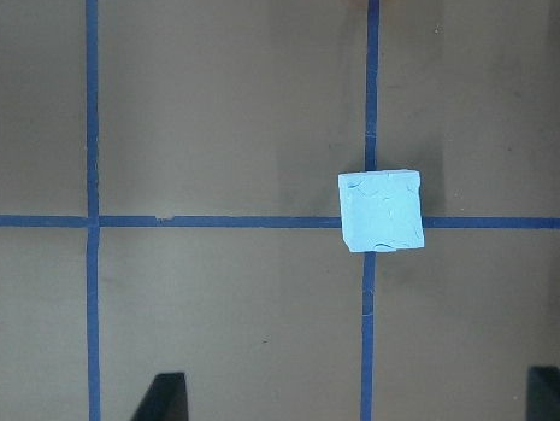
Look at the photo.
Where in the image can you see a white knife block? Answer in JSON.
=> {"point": null}
